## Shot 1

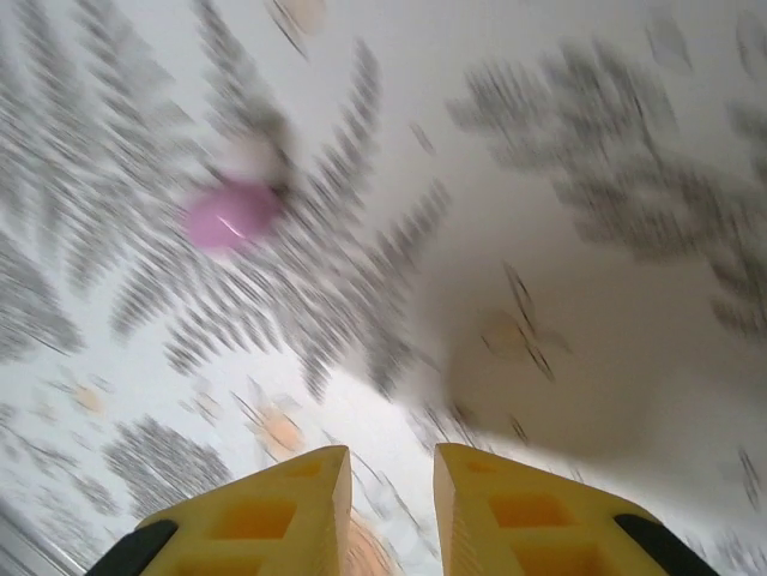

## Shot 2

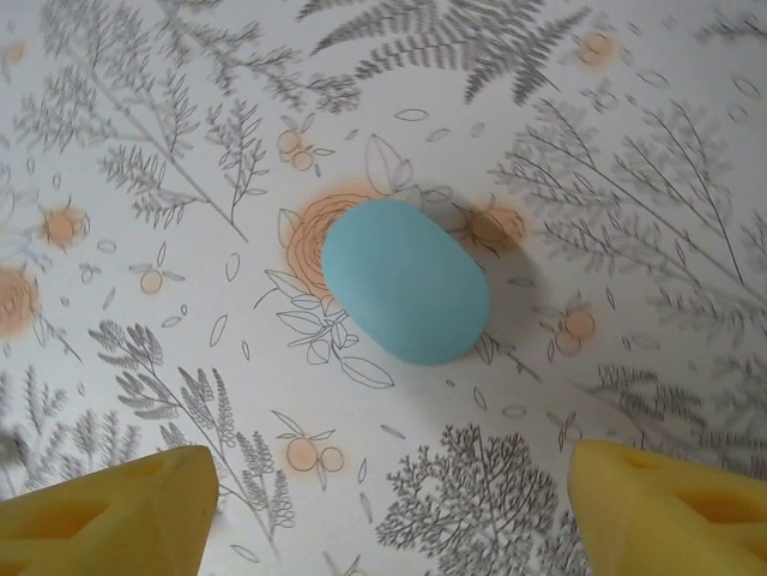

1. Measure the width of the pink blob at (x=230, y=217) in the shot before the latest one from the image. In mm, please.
15 mm
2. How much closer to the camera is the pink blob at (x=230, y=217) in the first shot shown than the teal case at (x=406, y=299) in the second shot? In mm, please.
44 mm
